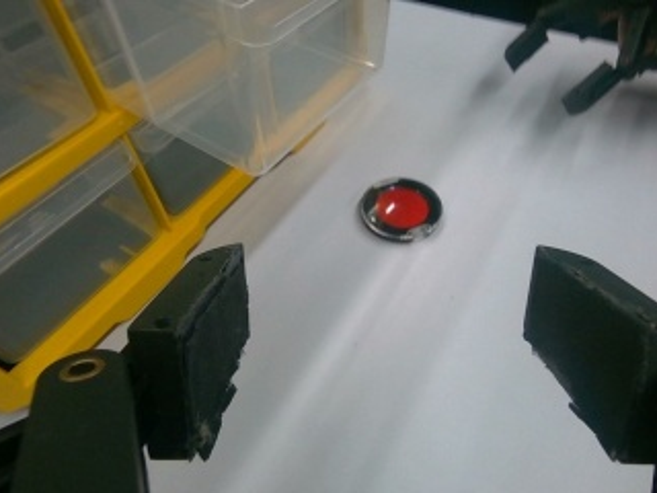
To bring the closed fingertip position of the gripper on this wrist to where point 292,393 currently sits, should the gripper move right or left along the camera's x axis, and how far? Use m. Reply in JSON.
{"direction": "left", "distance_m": 0.036}

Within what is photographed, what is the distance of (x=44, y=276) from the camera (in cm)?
24.3

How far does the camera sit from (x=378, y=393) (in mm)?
258

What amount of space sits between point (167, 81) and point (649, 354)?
219mm

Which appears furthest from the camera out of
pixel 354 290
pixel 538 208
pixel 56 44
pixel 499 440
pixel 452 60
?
pixel 452 60

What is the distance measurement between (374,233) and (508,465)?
17.0cm

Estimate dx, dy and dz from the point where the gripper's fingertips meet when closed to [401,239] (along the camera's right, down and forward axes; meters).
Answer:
(0.038, -0.012, 0.209)

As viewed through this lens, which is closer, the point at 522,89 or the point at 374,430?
the point at 374,430

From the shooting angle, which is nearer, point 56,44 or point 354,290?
point 56,44

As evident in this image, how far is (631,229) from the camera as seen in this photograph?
32.4 cm

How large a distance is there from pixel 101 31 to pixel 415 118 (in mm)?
283

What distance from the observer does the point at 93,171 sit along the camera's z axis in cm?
23.5

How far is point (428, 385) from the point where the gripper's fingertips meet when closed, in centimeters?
17.1

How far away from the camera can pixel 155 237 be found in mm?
305

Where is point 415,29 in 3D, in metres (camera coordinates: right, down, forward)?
(0.103, -0.256, 0.518)

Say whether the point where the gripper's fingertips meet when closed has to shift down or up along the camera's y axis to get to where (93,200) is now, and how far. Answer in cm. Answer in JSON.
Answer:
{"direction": "up", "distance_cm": 3.2}

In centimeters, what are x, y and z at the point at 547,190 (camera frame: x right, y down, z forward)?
(17.8, -4.6, 35.2)

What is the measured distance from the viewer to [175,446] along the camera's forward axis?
2.84 inches

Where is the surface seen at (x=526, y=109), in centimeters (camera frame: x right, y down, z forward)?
(19.1, -13.1, 41.7)

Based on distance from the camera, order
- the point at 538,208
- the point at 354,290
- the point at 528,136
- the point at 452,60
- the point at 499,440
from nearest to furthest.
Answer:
the point at 499,440 → the point at 354,290 → the point at 538,208 → the point at 528,136 → the point at 452,60

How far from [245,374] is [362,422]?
0.075m

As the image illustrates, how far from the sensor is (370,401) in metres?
0.255

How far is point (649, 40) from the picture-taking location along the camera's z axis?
0.307 meters

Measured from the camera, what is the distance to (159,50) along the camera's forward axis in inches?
8.11

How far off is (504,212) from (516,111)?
0.446 feet

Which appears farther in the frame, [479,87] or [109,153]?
[479,87]

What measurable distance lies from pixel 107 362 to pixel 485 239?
0.975 feet
